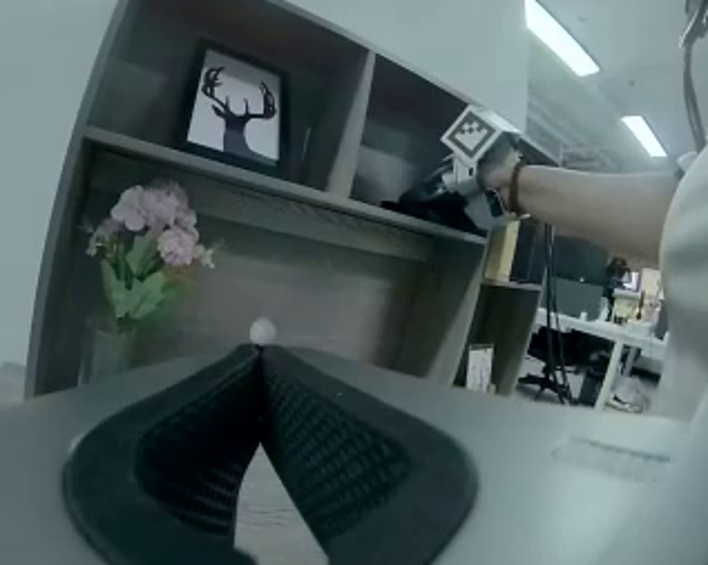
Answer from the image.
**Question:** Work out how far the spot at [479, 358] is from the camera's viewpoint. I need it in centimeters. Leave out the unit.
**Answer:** 72.9

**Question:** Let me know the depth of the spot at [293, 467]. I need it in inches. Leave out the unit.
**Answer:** 4.1

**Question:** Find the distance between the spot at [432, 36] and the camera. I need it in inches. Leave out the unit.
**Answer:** 24.1

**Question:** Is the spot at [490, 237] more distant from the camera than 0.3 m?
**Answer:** Yes.

